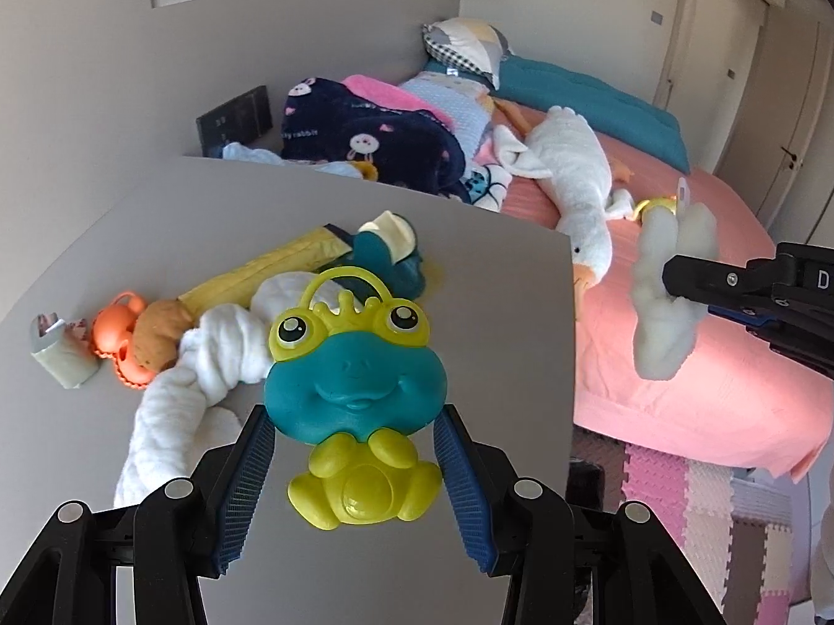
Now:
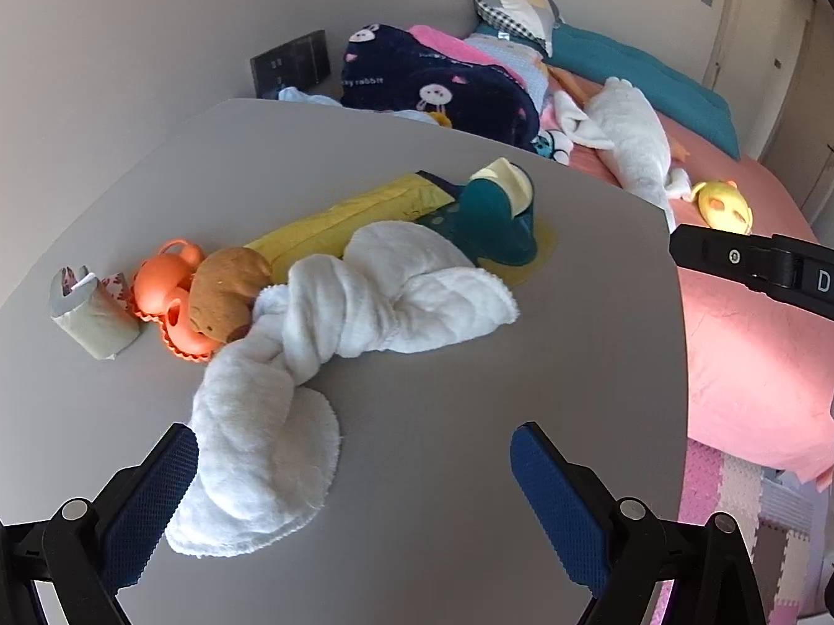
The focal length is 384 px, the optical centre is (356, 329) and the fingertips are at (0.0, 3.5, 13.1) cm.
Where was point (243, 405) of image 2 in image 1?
[167, 416]
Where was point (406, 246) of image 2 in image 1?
[300, 293]
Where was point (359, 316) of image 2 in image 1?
[254, 351]
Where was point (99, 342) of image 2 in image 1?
[68, 374]
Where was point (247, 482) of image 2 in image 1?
[168, 471]
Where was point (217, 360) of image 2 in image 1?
[151, 385]
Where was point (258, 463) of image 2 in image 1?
[176, 457]
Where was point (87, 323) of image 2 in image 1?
[59, 359]
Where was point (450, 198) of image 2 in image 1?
[348, 248]
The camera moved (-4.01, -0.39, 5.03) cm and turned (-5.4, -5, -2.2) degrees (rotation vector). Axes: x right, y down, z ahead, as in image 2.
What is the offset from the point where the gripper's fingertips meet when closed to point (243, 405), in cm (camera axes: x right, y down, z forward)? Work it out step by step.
In image 1: (167, 416)
Lens distortion: too large to triangulate
Depth ≈ 13.0 cm
Right of the camera ≈ -4.0 cm
Down from the camera ≈ 2.7 cm
Offset = (right, down, depth) − fingertips = (-4.0, 2.7, 13.0) − (0.0, 3.5, 13.1) = (-4.0, -0.8, -0.1) cm
Between the fingers? maybe
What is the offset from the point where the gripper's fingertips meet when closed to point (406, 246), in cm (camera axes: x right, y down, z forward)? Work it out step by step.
In image 1: (300, 293)
Lens distortion: small
Without the rotation = (300, 293) rotated by (5.4, 5, 2.2) degrees = (335, 255)
Disparity in x = 335 − 406 = -71 px
Pixels from centre = 335 − 356 = -21 px
Depth = (focal length × move right − pixels from centre × move ahead) ÷ disparity = (384 × (-4.01) − (-21) × 5.03) ÷ (-71) = (-1539.84 − (-105.63)) ÷ (-71) = -1434.21 ÷ (-71) = 20.2 cm
Right of the camera ≈ 2.7 cm
Down from the camera ≈ -4.5 cm
Offset = (right, down, depth) − fingertips = (2.7, -4.5, 20.2) − (0.0, 3.5, 13.1) = (2.7, -8.0, 7.1) cm
Between the fingers? no
